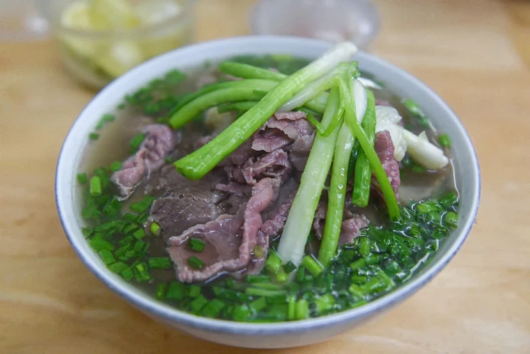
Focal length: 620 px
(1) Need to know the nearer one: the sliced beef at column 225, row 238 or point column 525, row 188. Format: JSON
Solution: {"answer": "sliced beef at column 225, row 238"}
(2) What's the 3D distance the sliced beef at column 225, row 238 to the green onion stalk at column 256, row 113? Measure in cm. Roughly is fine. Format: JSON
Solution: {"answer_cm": 6}
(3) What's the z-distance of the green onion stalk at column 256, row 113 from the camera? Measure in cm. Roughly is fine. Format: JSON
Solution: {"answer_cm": 27}
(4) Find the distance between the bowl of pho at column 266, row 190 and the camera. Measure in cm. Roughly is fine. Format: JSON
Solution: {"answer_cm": 27}
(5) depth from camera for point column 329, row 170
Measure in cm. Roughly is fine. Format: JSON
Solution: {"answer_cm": 27}
